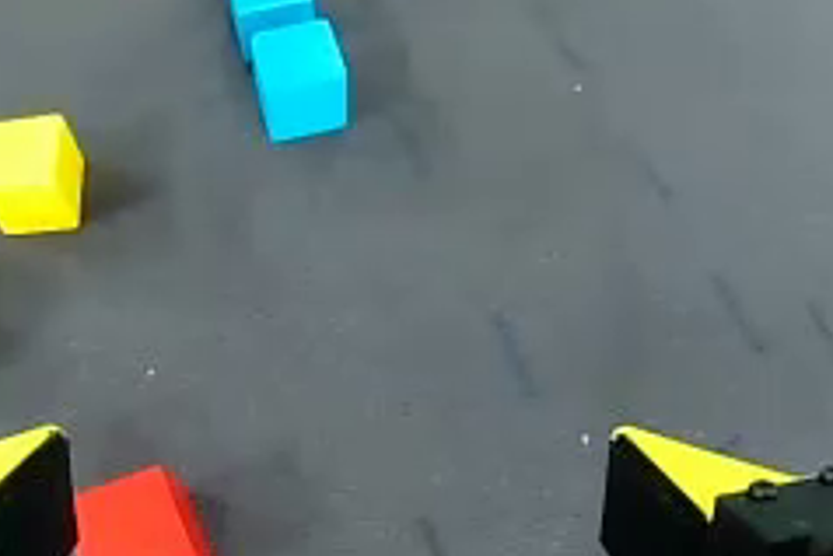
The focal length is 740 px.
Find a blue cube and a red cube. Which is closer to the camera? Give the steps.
Blue cube: pixel (299, 68), depth ≈ 25.8 cm
Red cube: pixel (145, 554), depth ≈ 16.3 cm
Compare the depths: 16.3 < 25.8
Closer to the camera: red cube
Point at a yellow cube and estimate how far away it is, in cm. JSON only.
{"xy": [29, 162], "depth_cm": 23.3}
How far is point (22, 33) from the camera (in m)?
0.312
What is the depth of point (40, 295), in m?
0.237
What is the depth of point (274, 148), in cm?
27.5
